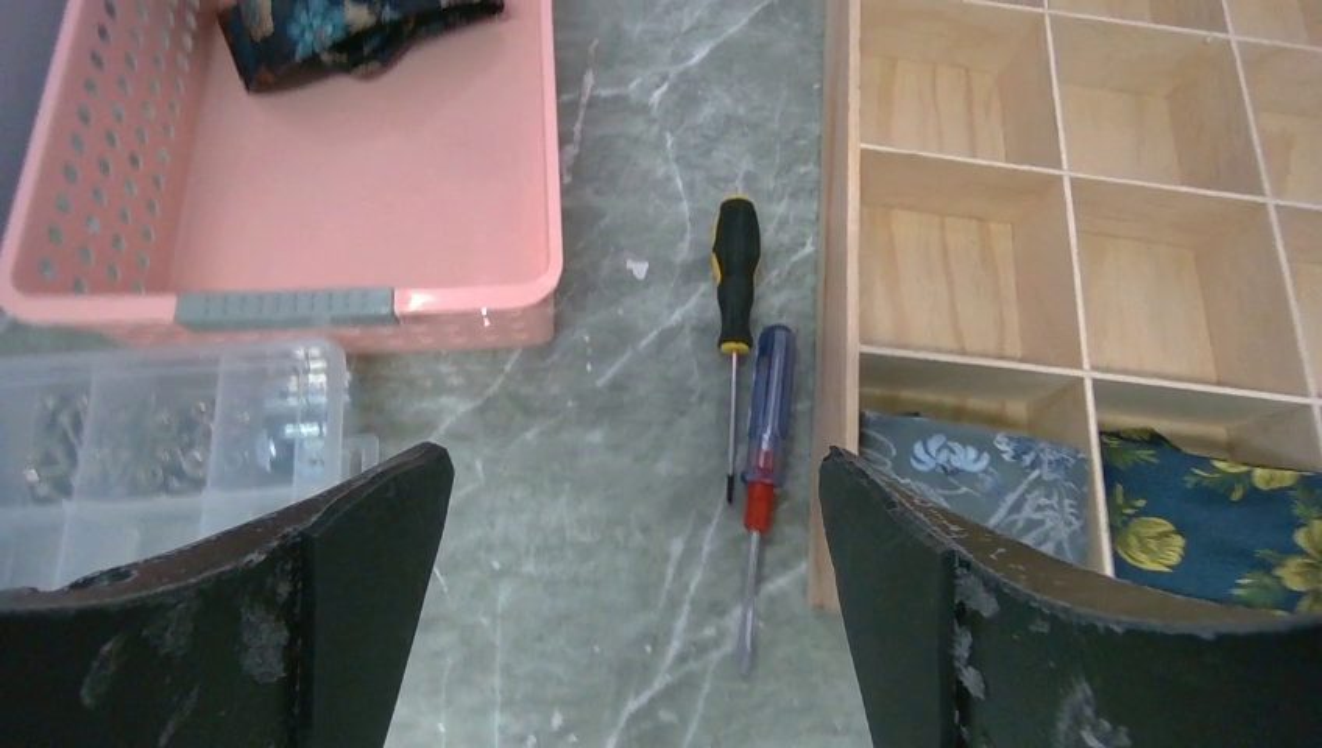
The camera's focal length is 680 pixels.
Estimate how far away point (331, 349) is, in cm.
29.4
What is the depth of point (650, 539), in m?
0.32
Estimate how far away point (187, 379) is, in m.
0.28
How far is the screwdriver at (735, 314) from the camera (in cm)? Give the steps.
Real span ≈ 14.1 cm
Opposite edges: (735, 195), (735, 466)
Span in pixels = 466 - 195 = 271 px
Depth = focal length × real span / span in pixels = 680 × 14.1 / 271 = 35.4 cm
